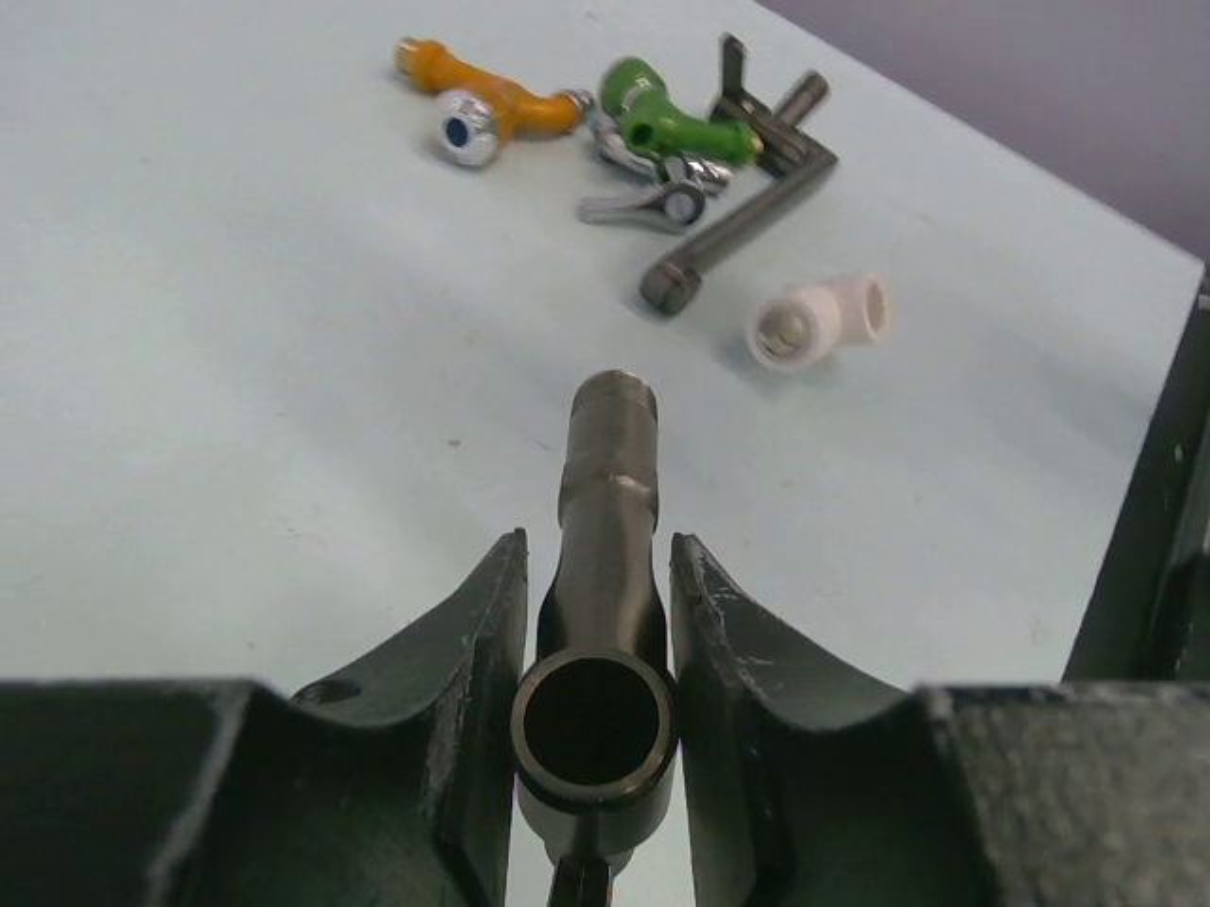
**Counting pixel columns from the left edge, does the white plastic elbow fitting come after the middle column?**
yes

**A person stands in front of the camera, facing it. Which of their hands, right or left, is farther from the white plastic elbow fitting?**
right

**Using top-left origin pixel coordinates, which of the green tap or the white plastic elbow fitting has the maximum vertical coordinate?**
the white plastic elbow fitting

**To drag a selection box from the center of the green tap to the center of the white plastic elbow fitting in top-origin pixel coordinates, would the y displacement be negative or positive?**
positive

